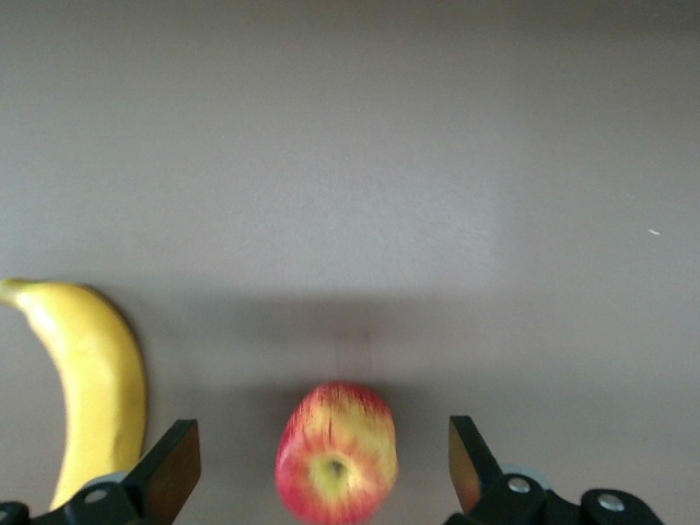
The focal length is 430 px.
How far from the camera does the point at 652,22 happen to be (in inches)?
10.48

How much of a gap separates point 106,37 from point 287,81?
0.117m

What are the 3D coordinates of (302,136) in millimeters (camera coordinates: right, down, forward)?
(-32, -83, 268)

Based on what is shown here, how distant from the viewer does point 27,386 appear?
273mm

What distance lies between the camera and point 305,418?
0.775ft

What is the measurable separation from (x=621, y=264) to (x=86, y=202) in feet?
1.136

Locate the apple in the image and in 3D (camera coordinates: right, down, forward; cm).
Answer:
(336,464), at (-0.9, 10.9, 23.4)

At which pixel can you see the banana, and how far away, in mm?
(93, 383), 245 mm

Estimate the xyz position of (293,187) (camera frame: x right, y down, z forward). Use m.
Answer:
(-0.038, -0.051, 0.269)

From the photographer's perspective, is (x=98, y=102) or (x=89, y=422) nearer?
(x=89, y=422)

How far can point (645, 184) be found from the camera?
0.270 metres

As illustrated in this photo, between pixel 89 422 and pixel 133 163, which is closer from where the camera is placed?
pixel 89 422

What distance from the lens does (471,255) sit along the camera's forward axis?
0.271 metres

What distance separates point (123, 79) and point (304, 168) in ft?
0.421

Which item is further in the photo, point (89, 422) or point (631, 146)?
point (631, 146)

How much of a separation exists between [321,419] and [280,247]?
0.107 metres

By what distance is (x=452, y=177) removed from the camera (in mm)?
269

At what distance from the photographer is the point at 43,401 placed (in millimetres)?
274

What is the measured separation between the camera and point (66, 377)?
24.6 cm
